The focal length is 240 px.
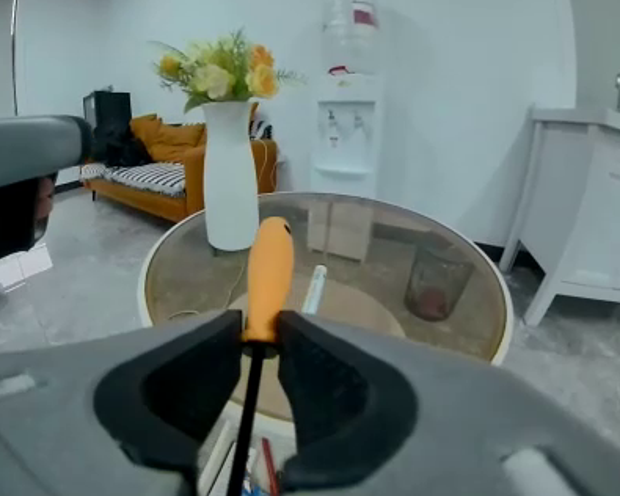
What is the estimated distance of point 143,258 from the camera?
1.054 meters

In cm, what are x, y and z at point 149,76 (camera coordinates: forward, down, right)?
(146.6, -153.1, -143.8)

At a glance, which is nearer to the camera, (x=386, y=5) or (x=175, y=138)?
(x=386, y=5)

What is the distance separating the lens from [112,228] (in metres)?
1.269

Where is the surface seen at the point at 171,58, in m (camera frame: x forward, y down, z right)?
(0.234, -0.271, -0.195)

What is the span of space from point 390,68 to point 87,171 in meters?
2.317

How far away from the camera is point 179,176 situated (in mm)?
1080

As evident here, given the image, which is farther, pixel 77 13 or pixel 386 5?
pixel 77 13

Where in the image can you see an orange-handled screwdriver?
(262, 267)

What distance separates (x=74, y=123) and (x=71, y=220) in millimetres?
2125

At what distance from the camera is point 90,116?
4.873 ft

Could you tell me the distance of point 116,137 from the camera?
130.1 cm

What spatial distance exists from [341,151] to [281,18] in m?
0.936

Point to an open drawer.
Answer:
[247,482]

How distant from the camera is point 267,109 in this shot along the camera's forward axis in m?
1.286

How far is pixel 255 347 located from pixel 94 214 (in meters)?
2.142

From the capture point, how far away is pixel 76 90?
57.43 inches

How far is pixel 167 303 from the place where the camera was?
11.10 inches

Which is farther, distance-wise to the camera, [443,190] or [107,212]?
[107,212]

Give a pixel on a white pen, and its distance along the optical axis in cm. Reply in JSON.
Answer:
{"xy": [313, 291], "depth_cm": 30.5}

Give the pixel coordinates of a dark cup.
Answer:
(435, 281)
